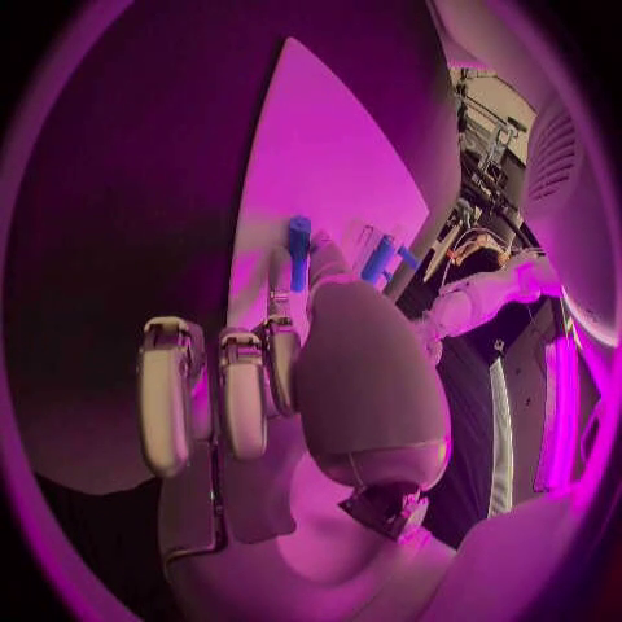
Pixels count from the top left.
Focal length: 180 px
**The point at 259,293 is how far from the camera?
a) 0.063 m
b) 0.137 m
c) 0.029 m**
b

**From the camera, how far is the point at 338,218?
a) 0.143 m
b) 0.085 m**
a

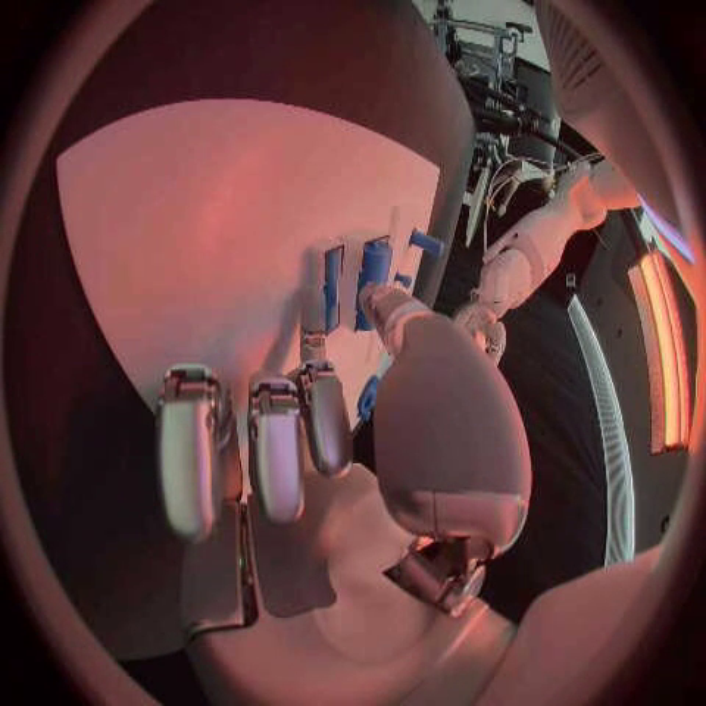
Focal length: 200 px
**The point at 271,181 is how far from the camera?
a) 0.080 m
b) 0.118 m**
a

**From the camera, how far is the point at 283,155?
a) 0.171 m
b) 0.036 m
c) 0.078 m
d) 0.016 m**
c

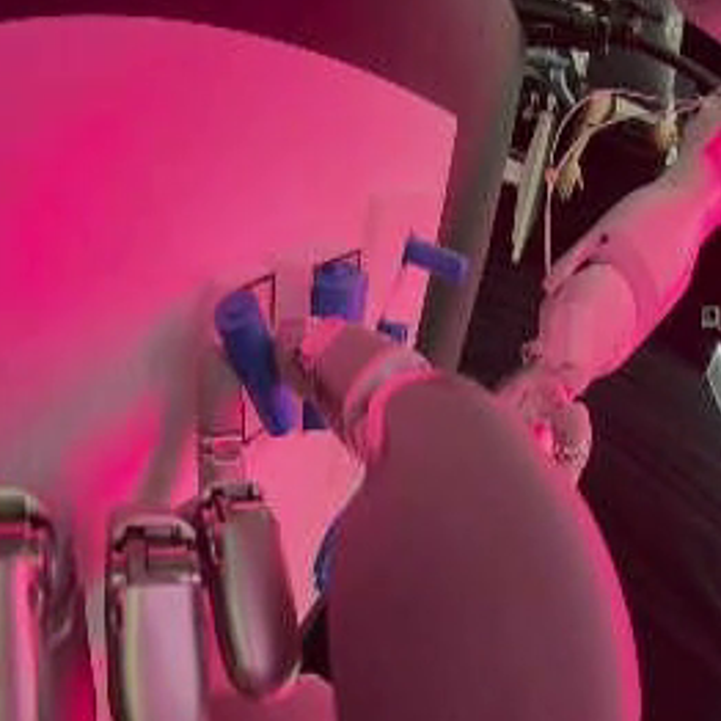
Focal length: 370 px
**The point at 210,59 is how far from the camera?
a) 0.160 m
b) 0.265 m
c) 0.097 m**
c

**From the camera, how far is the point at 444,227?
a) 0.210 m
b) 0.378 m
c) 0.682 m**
b

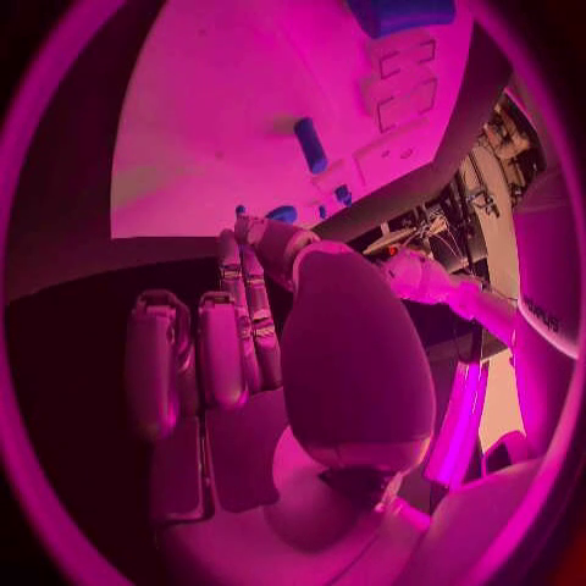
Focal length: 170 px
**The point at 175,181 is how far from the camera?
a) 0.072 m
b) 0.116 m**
b

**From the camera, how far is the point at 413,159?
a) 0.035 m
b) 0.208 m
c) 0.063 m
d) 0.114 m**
b

